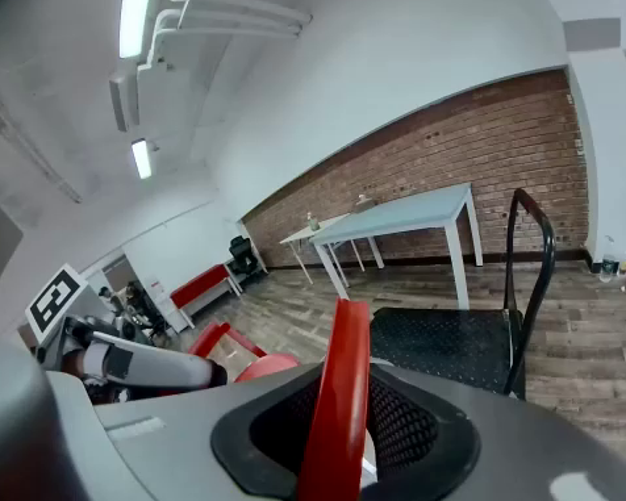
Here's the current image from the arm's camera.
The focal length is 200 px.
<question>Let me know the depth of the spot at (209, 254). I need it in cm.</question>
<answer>It's 436.3 cm away.</answer>
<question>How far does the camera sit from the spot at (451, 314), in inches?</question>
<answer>I'd estimate 35.2 in.</answer>
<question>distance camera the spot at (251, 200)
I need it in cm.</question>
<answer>Around 354.0 cm.</answer>
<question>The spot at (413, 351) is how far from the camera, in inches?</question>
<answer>Depth: 32.6 in.</answer>
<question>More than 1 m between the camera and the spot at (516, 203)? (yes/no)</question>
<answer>no</answer>
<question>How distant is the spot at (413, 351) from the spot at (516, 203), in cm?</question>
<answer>Just about 81.7 cm.</answer>
